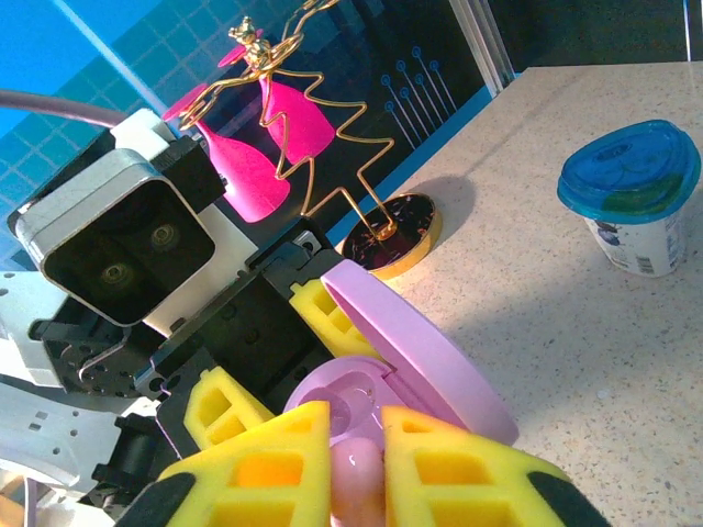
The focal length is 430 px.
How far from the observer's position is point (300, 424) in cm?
8.0

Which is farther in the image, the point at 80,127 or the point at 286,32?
the point at 286,32

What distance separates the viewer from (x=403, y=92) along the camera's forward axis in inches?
29.38

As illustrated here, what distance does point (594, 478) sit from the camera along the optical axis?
302mm

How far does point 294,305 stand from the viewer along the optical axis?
0.492 ft

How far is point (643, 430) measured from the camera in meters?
0.305

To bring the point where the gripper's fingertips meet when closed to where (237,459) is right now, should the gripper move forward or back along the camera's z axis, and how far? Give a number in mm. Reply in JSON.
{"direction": "back", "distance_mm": 25}

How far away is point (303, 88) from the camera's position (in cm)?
64.8

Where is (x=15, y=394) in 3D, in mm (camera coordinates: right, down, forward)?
(-282, 106, 356)

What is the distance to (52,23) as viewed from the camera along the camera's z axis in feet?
1.695

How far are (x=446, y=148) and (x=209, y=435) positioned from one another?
26.37 inches

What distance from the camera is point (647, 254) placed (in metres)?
0.350

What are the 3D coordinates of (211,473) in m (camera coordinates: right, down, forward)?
(-0.021, 0.031, 0.063)

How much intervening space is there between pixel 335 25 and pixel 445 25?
20.8 cm

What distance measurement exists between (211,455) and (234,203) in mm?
548

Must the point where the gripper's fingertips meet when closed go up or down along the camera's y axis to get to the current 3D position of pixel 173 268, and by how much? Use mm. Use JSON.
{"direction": "up", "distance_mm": 34}

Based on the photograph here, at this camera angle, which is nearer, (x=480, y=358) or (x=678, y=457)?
(x=678, y=457)

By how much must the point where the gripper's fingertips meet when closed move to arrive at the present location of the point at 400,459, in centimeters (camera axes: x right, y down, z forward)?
(0.6, -0.5, -2.6)

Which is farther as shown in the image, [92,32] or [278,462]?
[92,32]

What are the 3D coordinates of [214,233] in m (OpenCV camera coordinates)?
(-0.054, -0.014, 0.169)

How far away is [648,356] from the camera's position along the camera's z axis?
33.5 cm

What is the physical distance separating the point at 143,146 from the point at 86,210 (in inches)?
1.38

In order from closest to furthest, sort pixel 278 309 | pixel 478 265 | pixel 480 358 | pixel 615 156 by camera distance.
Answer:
pixel 278 309
pixel 615 156
pixel 480 358
pixel 478 265

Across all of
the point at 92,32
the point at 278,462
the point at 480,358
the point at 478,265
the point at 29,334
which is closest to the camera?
the point at 278,462

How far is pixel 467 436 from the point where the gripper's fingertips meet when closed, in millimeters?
27

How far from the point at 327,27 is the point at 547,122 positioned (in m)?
0.359

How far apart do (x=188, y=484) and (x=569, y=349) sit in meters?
0.381
